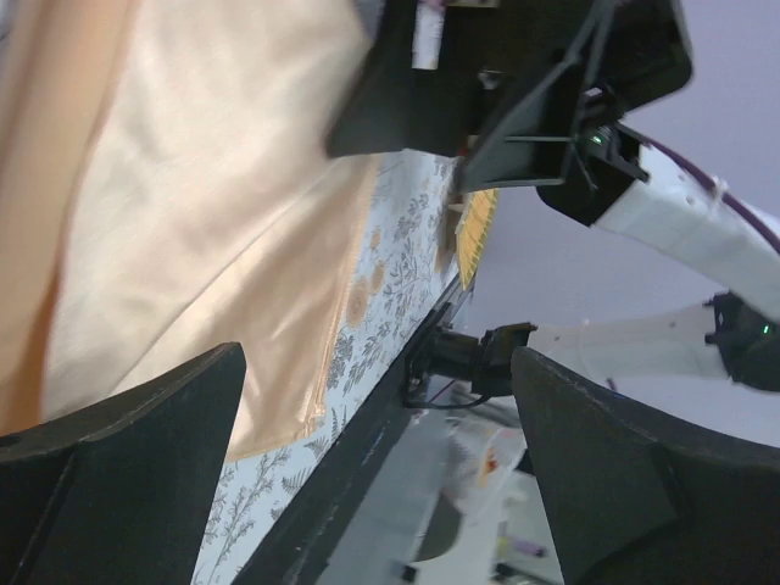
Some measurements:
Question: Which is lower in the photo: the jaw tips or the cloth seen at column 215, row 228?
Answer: the jaw tips

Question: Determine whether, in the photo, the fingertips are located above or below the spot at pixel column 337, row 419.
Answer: above

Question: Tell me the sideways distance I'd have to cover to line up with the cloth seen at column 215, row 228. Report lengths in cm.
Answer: 6.8 left

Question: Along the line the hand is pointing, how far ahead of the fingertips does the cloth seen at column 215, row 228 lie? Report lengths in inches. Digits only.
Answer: 2.6

